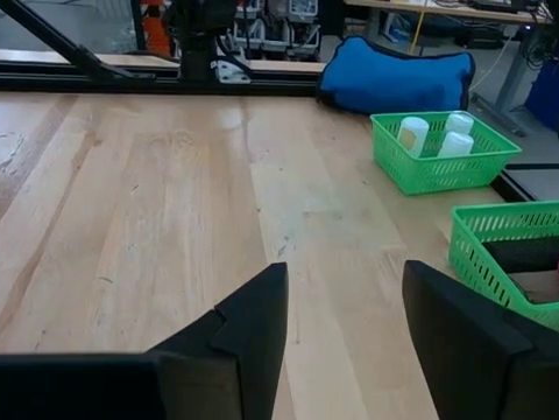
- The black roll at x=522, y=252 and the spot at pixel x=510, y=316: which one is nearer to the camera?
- Pretty sure it's the spot at pixel x=510, y=316.
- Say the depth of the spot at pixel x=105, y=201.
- Around 39.3 centimeters.
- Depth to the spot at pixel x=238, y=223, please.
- Roughly 37.8 centimeters from the viewpoint.
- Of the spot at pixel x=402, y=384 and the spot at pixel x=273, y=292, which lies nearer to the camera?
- Pretty sure it's the spot at pixel x=273, y=292.
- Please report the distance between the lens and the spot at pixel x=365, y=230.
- 38.1 centimeters, roughly.
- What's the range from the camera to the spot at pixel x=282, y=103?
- About 61.8 centimeters.
